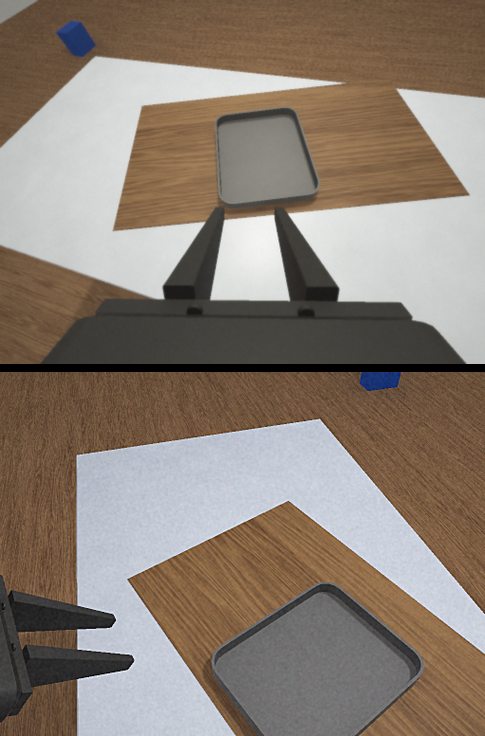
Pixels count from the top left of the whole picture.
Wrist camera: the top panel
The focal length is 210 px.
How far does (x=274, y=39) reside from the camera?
7.864ft

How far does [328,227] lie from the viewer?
0.354 m

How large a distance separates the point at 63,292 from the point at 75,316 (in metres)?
0.166

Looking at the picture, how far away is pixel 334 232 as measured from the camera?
1.145ft

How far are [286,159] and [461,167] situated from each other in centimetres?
32.9

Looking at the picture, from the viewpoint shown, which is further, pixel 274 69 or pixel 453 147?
pixel 274 69

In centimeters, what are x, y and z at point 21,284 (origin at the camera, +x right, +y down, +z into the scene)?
(-133.4, 62.0, 124.7)

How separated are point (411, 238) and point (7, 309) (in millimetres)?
1943

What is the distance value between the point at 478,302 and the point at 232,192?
15.50 inches

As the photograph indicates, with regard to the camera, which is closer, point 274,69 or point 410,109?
point 410,109

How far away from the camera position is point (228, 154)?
44.0cm

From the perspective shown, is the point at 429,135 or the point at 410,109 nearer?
the point at 429,135

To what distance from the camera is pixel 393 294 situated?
0.300 m

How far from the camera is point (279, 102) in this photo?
511 millimetres

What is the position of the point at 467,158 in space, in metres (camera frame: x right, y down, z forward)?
(0.437, -0.045, 0.401)

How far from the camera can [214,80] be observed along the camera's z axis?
573 millimetres

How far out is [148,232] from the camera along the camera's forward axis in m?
0.370

